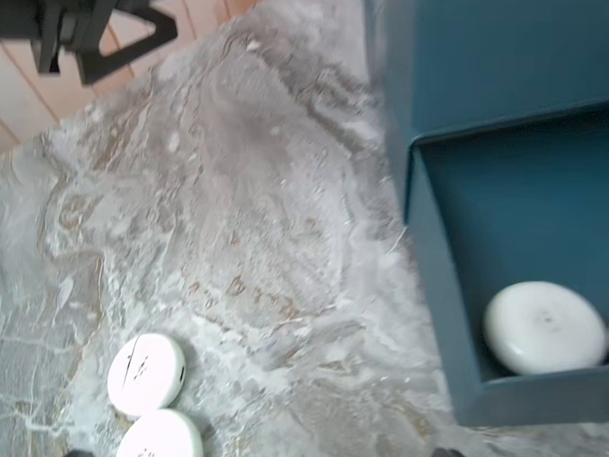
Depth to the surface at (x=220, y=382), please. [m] 0.222 metres
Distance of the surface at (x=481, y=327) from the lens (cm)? 21.4 centimetres
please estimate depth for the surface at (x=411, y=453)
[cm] 18.4 centimetres
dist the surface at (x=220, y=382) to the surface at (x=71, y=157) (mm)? 340 millimetres
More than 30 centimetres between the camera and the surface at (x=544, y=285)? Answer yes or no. No
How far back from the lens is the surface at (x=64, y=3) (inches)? 6.7 inches
